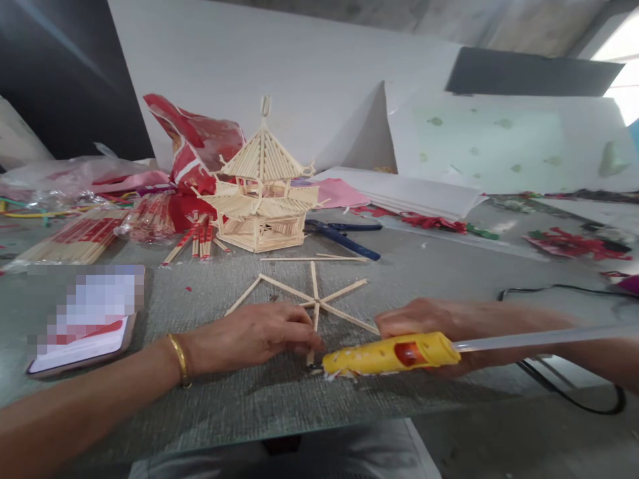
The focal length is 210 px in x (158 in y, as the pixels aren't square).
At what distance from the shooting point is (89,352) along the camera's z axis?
0.17 metres

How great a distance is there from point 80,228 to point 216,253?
262mm

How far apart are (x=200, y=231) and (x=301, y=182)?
20.13 inches

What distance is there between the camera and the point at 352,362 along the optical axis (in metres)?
0.18

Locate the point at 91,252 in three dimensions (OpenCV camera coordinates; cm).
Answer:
(-36.7, 2.7, 27.6)

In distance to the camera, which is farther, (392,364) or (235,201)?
(235,201)

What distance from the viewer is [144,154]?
64.7cm

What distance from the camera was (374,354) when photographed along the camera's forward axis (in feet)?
0.56

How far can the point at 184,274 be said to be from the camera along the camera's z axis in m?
0.29

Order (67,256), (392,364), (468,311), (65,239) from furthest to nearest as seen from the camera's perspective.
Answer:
1. (65,239)
2. (67,256)
3. (468,311)
4. (392,364)

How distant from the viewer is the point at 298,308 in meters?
0.22

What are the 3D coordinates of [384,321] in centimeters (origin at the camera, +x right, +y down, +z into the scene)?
(5.8, 10.1, 21.2)

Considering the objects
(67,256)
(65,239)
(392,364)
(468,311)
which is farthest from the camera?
(65,239)

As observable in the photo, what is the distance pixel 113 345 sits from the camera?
0.18m

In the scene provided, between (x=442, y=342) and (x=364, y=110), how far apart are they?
3.368 ft

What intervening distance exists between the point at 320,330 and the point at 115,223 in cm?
44.8

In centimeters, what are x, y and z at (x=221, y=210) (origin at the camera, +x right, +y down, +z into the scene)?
(-15.7, -6.2, 31.4)

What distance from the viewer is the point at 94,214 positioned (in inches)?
13.73

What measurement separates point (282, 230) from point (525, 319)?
1.139 feet

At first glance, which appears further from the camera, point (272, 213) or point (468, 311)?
point (272, 213)

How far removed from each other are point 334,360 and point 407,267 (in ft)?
0.89

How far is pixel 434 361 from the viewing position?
0.15 m
